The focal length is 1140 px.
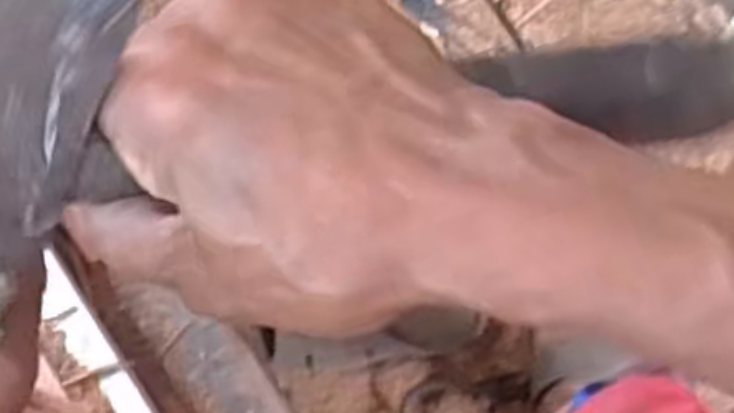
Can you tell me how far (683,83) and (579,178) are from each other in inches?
5.21

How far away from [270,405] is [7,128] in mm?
400

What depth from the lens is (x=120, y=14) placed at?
24.3cm

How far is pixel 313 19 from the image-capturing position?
0.291 metres

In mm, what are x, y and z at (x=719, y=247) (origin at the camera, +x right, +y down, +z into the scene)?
(82, 9, 281)

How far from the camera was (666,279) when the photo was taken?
0.914 feet

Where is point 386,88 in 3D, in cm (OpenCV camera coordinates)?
(0.5, -3.0, 28.6)

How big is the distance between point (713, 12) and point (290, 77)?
1.115 m

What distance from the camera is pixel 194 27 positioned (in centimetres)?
27.7

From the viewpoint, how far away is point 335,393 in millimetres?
1218

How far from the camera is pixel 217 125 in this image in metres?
0.268

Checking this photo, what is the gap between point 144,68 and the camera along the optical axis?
0.266 metres

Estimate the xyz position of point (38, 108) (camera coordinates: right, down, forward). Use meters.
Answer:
(-0.076, -0.022, 0.257)

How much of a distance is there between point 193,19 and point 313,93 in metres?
0.036

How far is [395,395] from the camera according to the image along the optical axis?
3.983ft

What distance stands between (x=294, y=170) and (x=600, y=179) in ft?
0.247

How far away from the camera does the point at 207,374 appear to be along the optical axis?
24.96 inches

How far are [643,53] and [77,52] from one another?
21.2 cm
